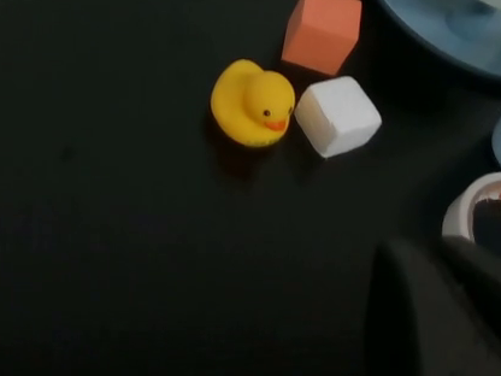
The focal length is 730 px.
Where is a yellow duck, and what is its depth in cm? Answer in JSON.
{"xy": [253, 99], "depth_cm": 38.2}
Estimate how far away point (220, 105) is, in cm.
39.9
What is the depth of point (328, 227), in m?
0.377
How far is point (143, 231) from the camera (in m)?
0.354
